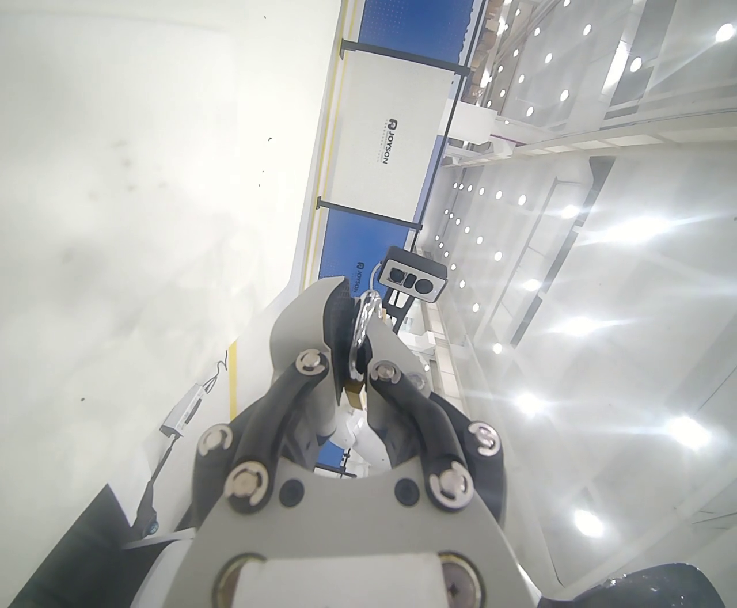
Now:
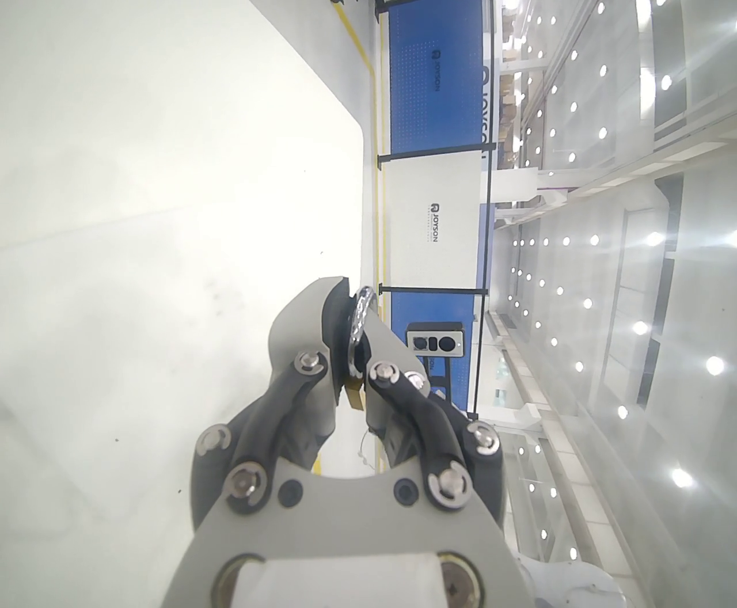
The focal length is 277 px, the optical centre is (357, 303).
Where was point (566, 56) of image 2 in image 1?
[559, 0]
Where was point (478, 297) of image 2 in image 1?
[412, 231]
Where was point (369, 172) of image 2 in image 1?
[331, 59]
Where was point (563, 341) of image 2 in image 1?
[469, 285]
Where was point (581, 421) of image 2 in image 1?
[465, 351]
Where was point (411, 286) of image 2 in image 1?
[351, 206]
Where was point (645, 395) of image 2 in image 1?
[518, 338]
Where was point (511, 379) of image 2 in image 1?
[419, 310]
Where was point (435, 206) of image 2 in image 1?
[393, 122]
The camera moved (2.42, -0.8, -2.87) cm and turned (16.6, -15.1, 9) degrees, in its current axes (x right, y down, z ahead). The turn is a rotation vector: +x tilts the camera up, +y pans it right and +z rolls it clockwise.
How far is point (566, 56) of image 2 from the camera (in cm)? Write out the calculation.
Same point in image 1: (559, 0)
Lens distortion: too large to triangulate
Depth ≈ 444.3 cm
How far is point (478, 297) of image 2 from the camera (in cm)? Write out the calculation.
Same point in image 1: (412, 231)
Lens distortion: small
Corrected for the turn = (412, 231) rotated by (-16.6, 15.1, -9) degrees = (484, 296)
Shift in x = 484 − 478 = 6 px, too small to triangulate
Depth ≈ 301.1 cm
